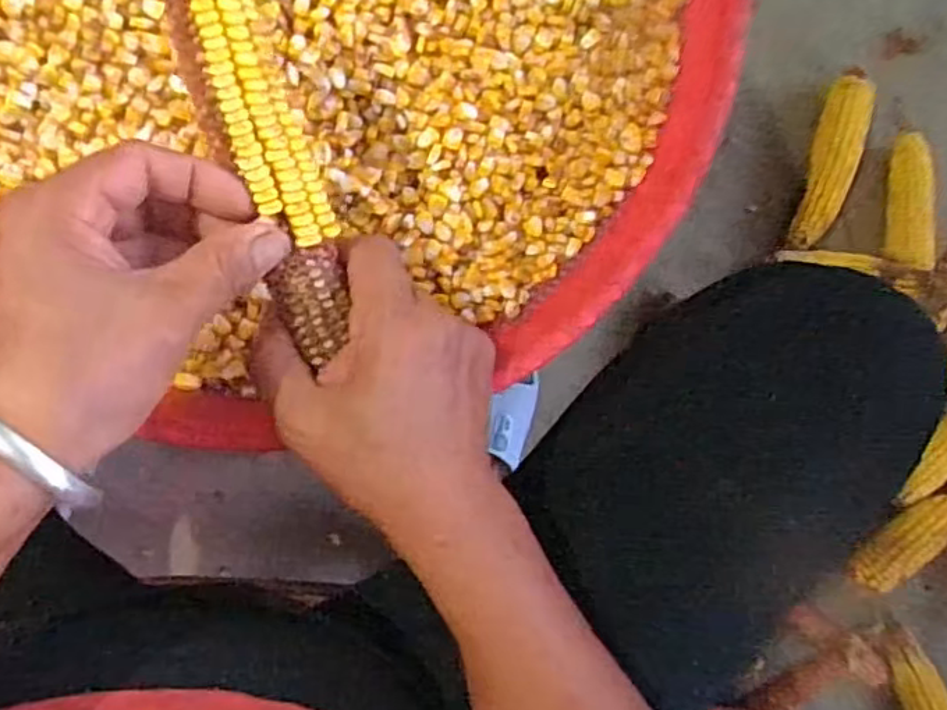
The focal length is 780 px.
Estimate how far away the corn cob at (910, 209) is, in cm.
80.9
